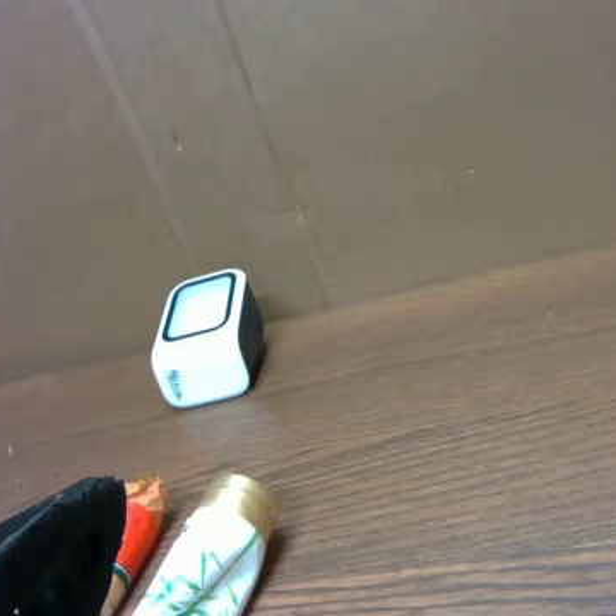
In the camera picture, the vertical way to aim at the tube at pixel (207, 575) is down.
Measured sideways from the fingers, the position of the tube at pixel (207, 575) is 9.3 cm to the left.
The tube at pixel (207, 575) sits 28.5 cm from the camera.
